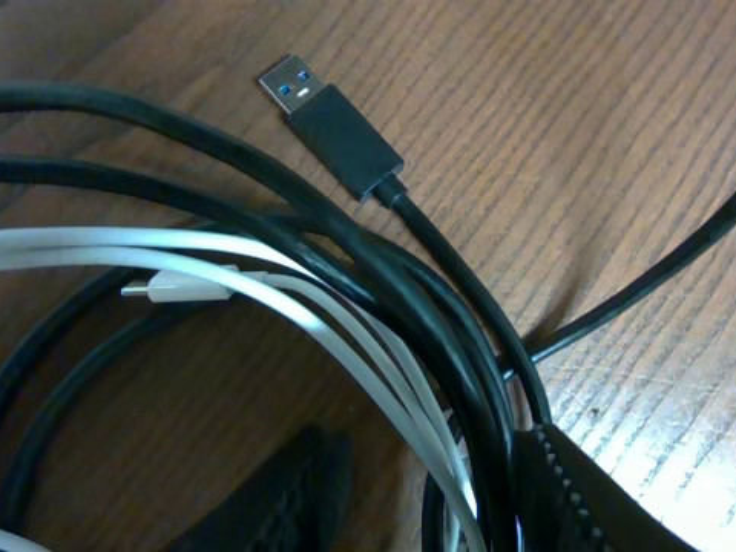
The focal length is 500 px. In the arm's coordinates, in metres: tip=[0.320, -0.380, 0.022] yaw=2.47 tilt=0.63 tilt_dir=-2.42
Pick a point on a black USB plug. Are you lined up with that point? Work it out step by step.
Black USB plug: pixel (330, 124)
Where the gripper would land if lowered vertically: (423, 448)
Gap right in the picture ~ -0.023 m
Gap up in the picture ~ 0.077 m
Picture right, in the arm's axes = (cos(yaw), sin(yaw)) = (cos(2.47), sin(2.47)) = (-0.783, 0.622)
Picture up, in the arm's axes = (-sin(yaw), cos(yaw)) = (-0.622, -0.783)
Move = gap right * picture right + gap up * picture up = -0.023 * (-0.783, 0.622) + 0.077 * (-0.622, -0.783) = (-0.030, -0.075) m
Target = tip + move = (0.320, -0.380) + (-0.030, -0.075) = (0.290, -0.455) m
Length of the move = sqrt((-0.030)**2 + (-0.075)**2) = 0.081 m
Lined up (within 0.02 m)? 0.081 >= 0.02, so no
